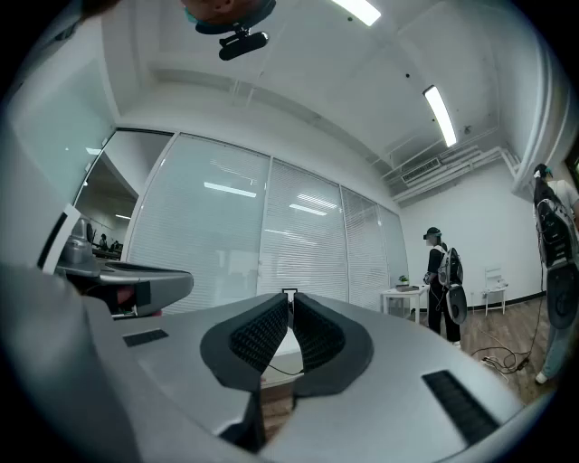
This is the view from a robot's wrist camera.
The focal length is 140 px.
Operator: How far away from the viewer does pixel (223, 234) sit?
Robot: 1.09 m
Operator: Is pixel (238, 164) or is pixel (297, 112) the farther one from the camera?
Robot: pixel (297, 112)
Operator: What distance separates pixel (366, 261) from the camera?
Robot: 1.78 m
